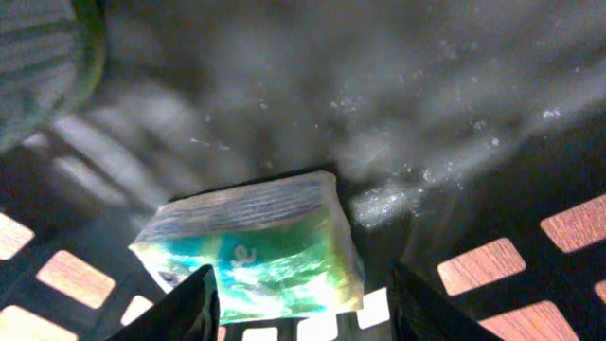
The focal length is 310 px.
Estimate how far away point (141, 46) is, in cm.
9.3
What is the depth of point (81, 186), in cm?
12.2
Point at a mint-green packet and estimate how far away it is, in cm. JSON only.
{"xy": [263, 230], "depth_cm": 9.6}
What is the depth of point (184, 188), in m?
0.12
